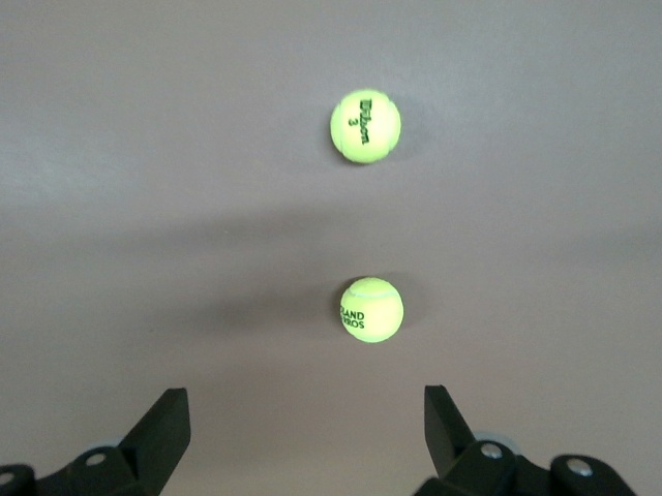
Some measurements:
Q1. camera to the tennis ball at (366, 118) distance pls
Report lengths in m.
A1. I'd estimate 0.360 m.

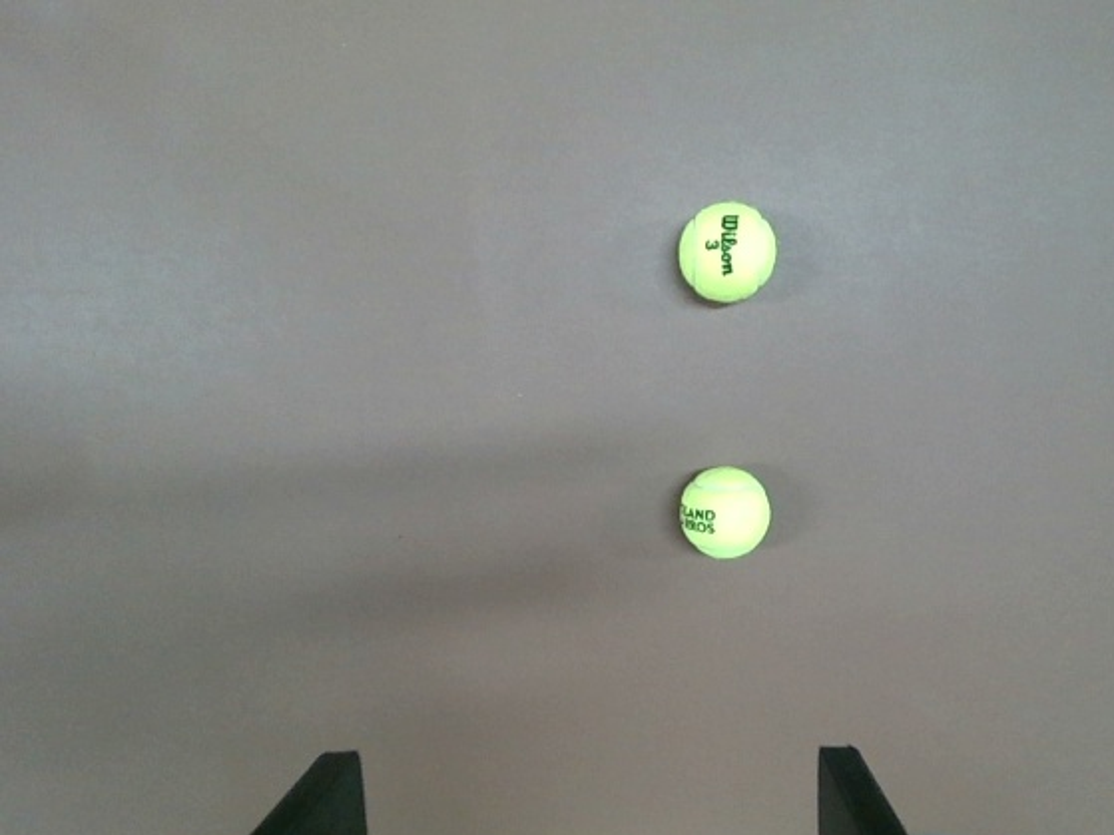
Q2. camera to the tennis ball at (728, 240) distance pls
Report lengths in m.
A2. I'd estimate 0.515 m.

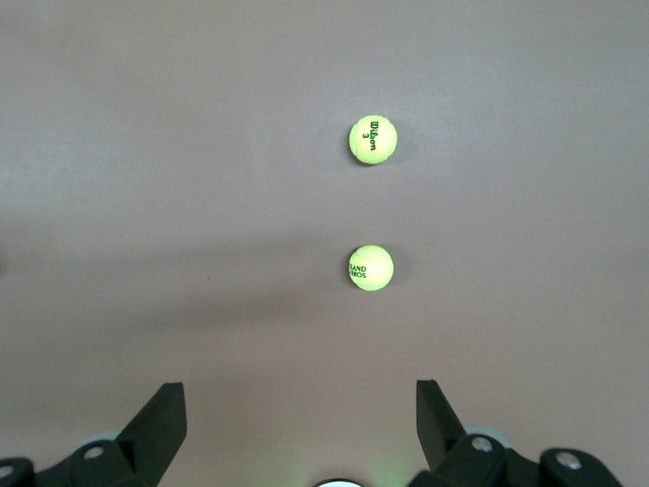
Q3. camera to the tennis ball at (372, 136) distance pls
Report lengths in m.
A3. I'd estimate 0.537 m.

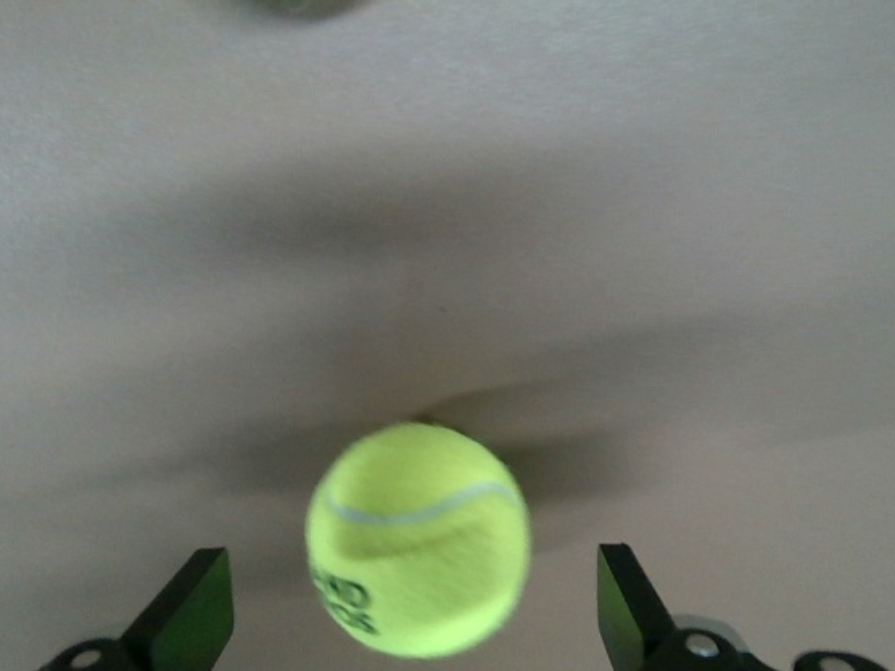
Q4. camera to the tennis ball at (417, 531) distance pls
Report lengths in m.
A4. I'd estimate 0.162 m.

